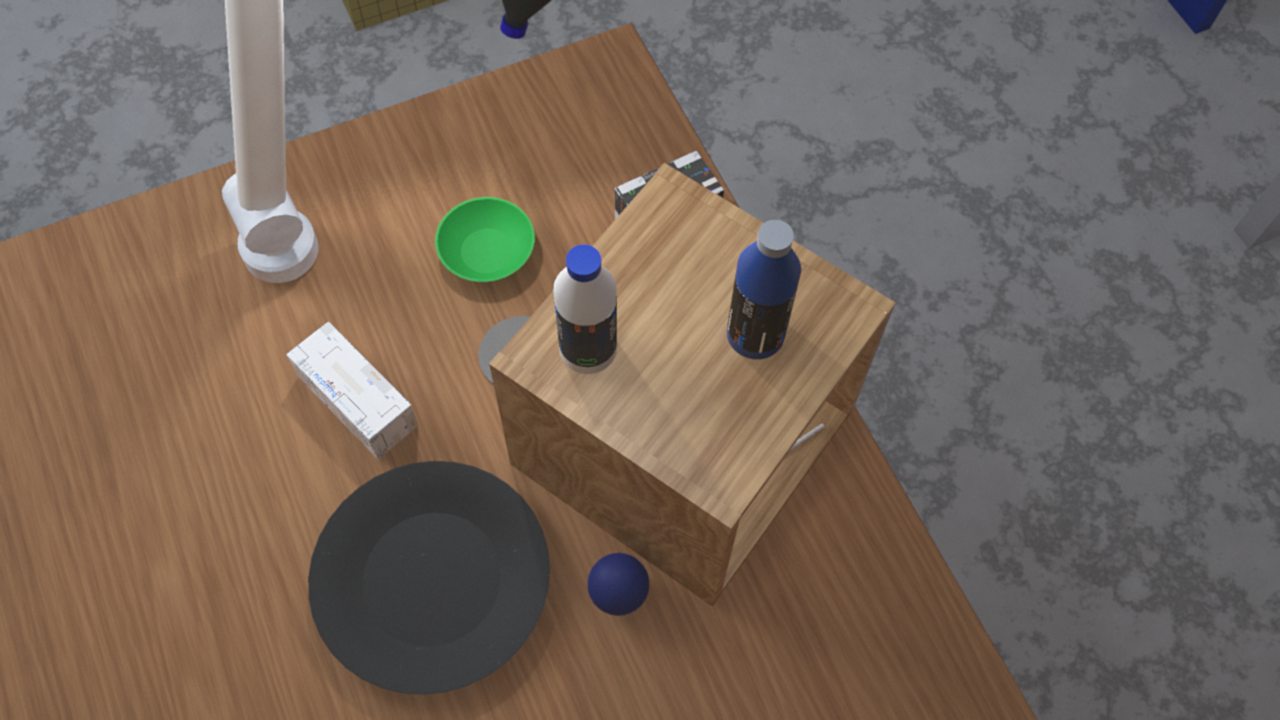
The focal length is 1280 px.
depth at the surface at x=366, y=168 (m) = 1.64
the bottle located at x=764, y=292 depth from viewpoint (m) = 1.12
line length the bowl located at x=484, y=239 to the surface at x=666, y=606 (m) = 0.51
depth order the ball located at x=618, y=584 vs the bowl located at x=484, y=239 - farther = bowl
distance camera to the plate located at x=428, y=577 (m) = 1.40
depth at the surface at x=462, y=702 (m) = 1.34
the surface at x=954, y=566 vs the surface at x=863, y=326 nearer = surface at x=863, y=326
